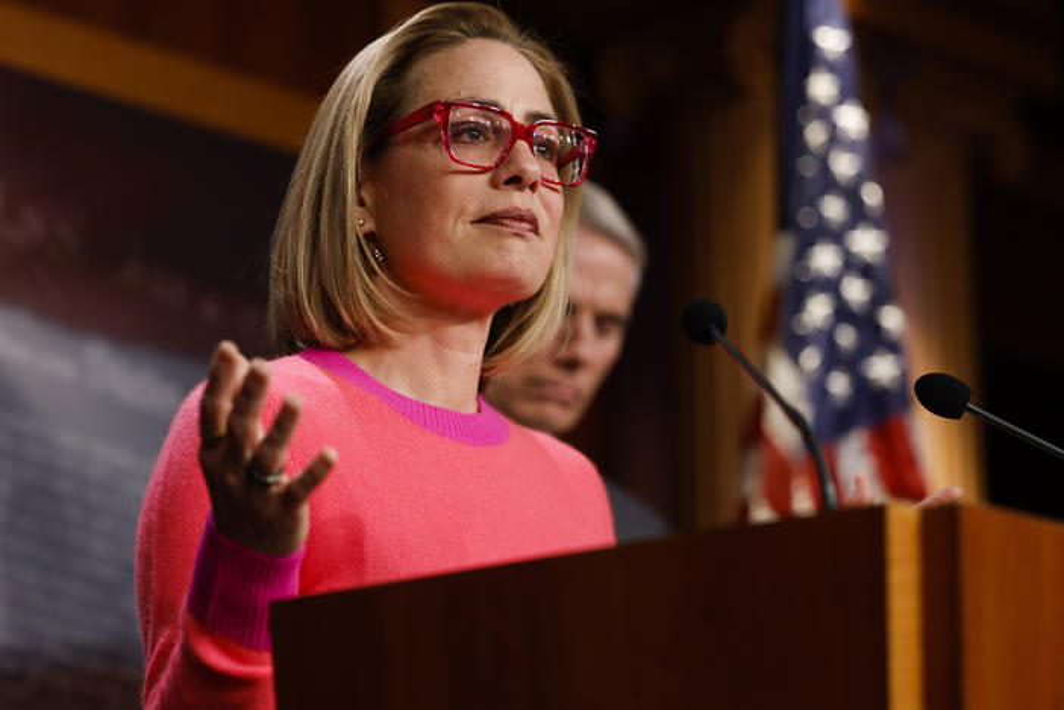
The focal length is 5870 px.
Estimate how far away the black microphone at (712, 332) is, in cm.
431.2
